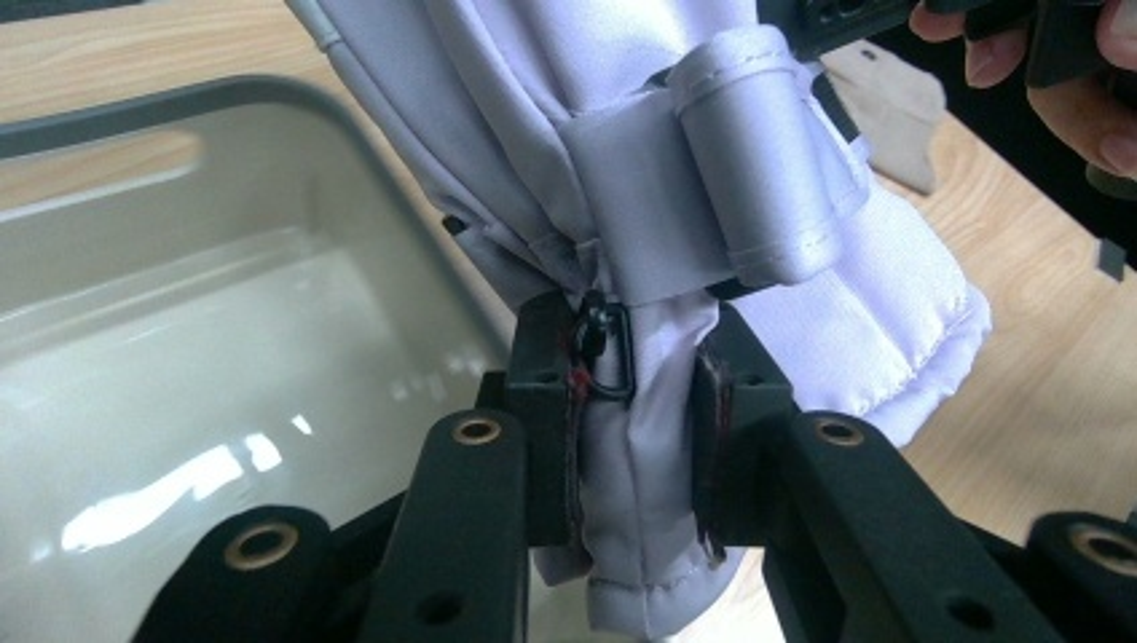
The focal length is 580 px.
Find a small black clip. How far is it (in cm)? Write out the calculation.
Pixel: (602, 314)
Endpoints: (603, 293), (603, 397)
Apparent size = 397 - 293 = 104 px
Real size: about 1.6 cm
Distance from the camera = focal length * real size / apparent size = 580 * 1.6 / 104 = 8.9 cm
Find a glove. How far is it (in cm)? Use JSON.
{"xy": [634, 162], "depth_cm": 8.0}
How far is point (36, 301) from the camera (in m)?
0.245
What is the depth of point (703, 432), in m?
0.082
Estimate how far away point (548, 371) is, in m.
0.079
